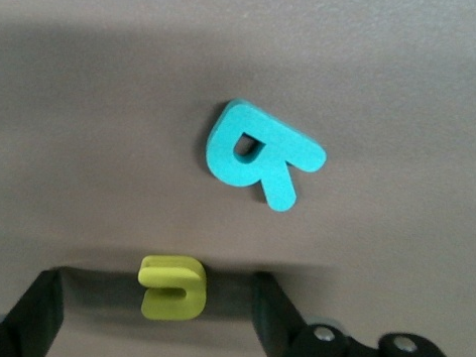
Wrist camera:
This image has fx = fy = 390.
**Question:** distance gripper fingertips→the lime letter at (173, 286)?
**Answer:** 0.027 m

